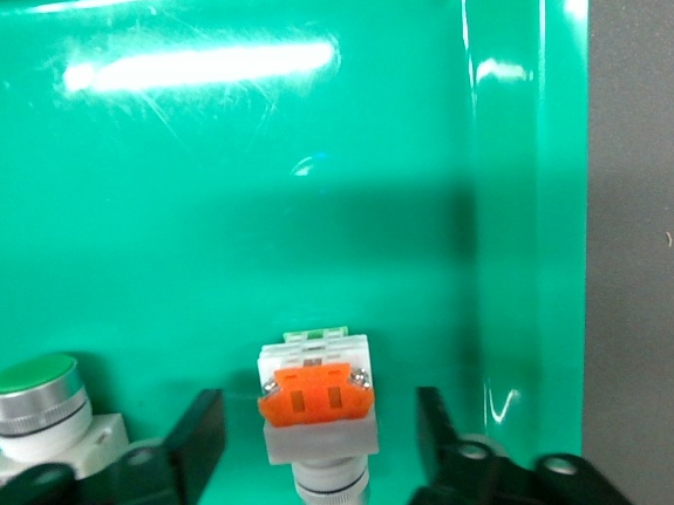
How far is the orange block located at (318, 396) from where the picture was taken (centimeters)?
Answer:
about 14.7 cm
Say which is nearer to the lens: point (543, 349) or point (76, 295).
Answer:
point (543, 349)
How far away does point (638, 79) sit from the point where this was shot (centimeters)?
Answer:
about 14.7 cm
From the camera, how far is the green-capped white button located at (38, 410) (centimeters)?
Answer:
about 15.3 cm
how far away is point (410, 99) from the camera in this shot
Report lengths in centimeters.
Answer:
about 14.8 cm
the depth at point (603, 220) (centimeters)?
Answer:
about 15.9 cm
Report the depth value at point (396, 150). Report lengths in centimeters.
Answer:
about 15.2 cm
